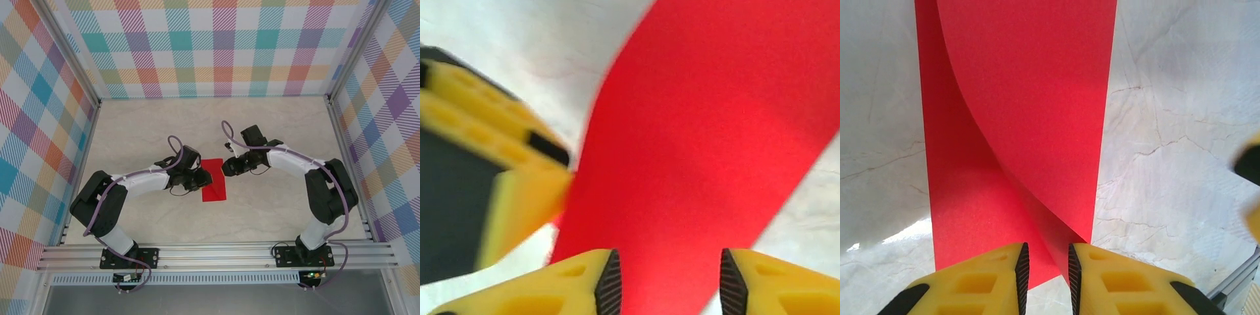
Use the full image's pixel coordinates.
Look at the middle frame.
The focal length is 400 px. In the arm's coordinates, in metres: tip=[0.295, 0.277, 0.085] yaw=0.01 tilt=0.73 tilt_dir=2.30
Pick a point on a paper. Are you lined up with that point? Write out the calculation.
Paper: at (750, 107)
Going straight down, the gripper lands at: (767, 218)
Offset right in the image: about -0.005 m
Offset up in the image: about 0.044 m
Image right, in the arm's axes = (cos(yaw), sin(yaw)) = (cos(0.01), sin(0.01)) = (1.000, 0.010)
Image up, in the arm's axes = (-sin(yaw), cos(yaw)) = (-0.010, 1.000)
Move = offset right * image right + offset up * image up = -0.005 * (1.000, 0.010) + 0.044 * (-0.010, 1.000) = (-0.005, 0.044) m
Target = tip + move = (0.295, 0.277) + (-0.005, 0.044) = (0.290, 0.321) m
Length of the move = sqrt((-0.005)^2 + 0.044^2) = 0.044 m
Lined up (within 0.02 m)? 0.044 >= 0.02, so no
